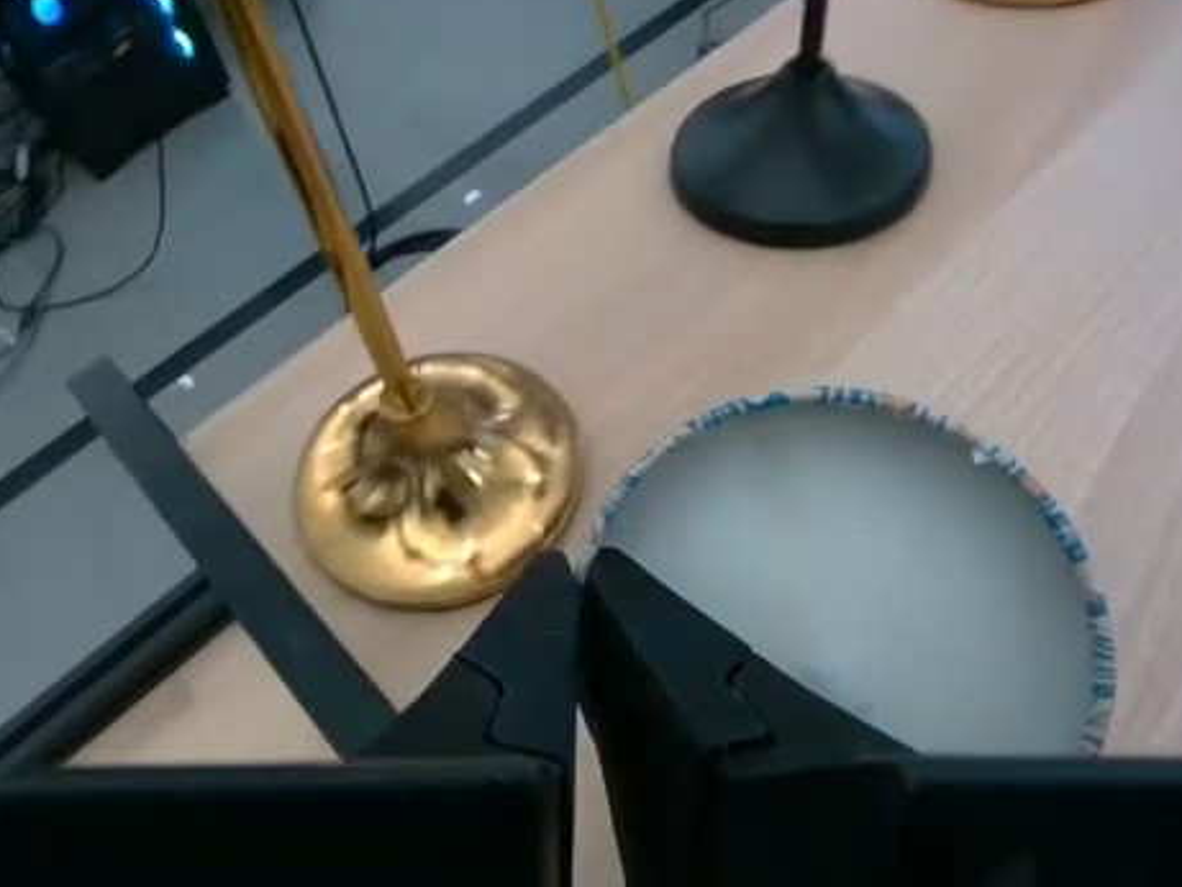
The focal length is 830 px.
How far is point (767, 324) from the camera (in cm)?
20.1
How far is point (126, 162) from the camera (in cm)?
213.5
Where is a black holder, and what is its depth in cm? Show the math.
Pixel: (803, 147)
Endpoints: (752, 83), (906, 211)
Size in pixels = sqrt((906 - 752)^2 + (211 - 83)^2) = 200 px
Real size: about 5.4 cm
Depth = focal length * real size / size in pixels = 830 * 5.4 / 200 = 22.4 cm
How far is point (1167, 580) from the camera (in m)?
0.151
